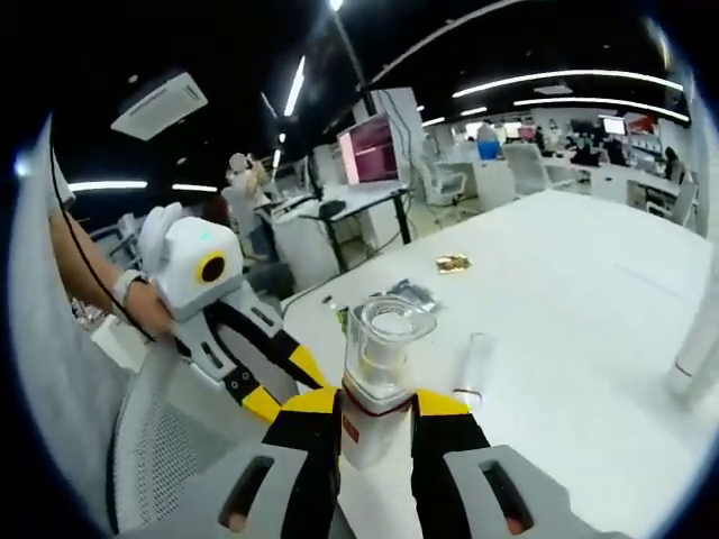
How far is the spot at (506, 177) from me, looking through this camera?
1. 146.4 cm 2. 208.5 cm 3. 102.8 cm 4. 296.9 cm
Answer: 2
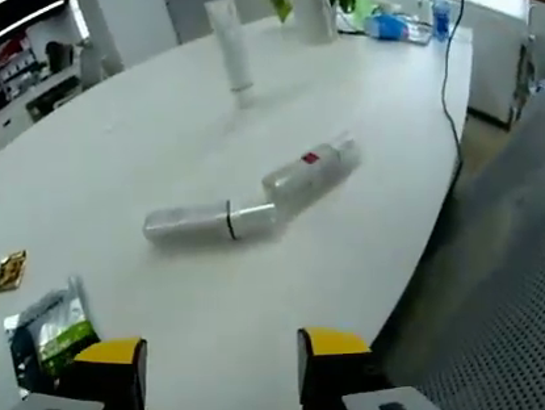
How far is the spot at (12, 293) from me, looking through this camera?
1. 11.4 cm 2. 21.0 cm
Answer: 2
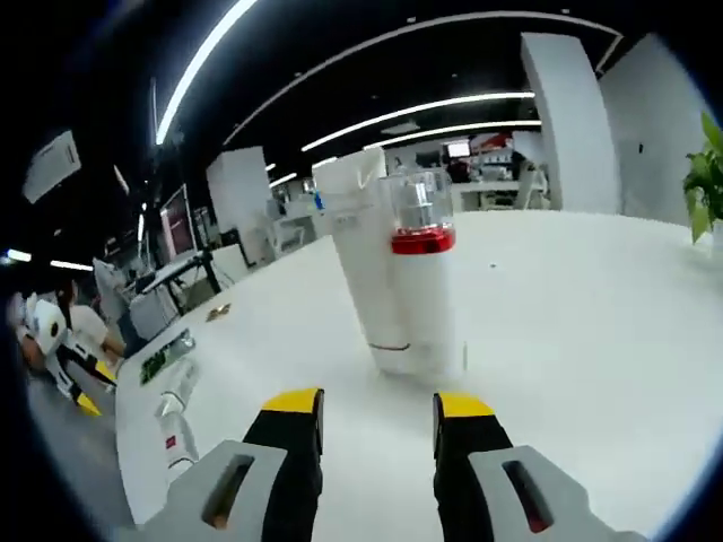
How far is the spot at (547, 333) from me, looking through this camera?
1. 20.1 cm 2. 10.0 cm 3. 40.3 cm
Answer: 1
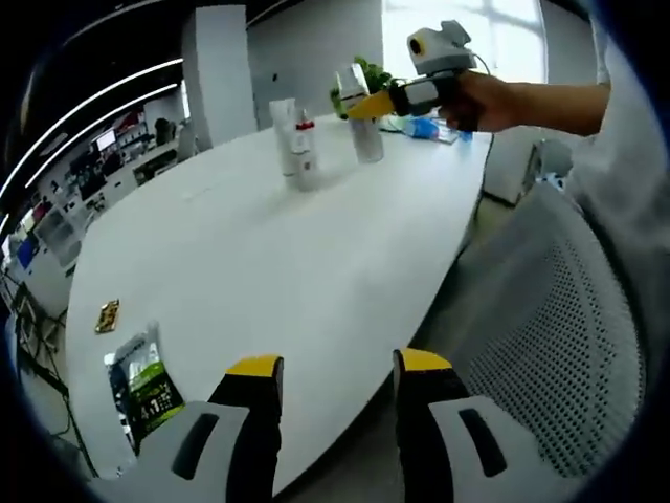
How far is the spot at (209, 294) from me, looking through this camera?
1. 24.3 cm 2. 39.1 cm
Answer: 1
